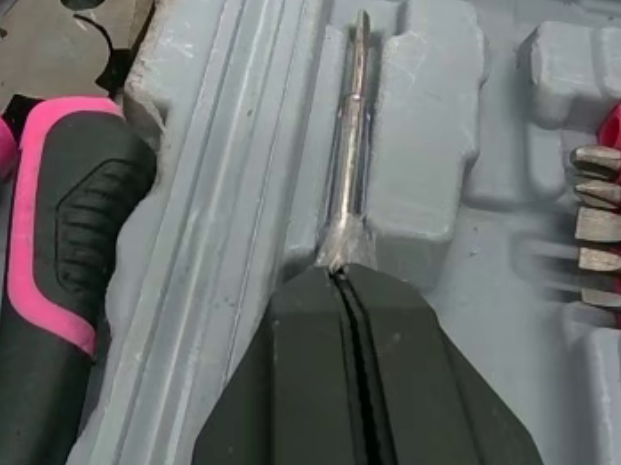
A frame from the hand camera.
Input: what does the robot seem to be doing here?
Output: it looks like it's picking up a thin metal tool from a grey molded tool case, or putting it back.
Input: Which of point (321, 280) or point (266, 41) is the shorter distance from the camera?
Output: Point (321, 280).
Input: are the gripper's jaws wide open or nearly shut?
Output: they're nearly shut, with just a narrow gap between them.
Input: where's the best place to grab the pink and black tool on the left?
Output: by its dark grippy handle
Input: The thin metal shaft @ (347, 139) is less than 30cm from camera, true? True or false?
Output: True.
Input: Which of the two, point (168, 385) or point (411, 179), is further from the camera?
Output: Point (411, 179).
